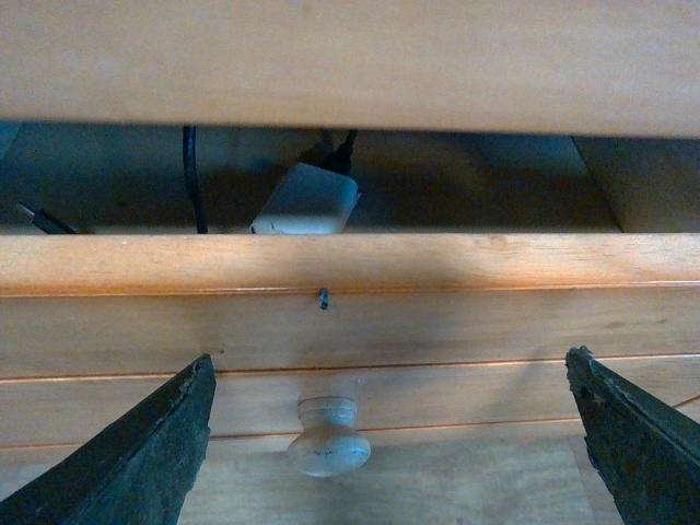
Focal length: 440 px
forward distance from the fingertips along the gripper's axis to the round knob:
0.2 in.
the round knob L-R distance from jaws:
0.5 in to the left.
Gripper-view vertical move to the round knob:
Down.
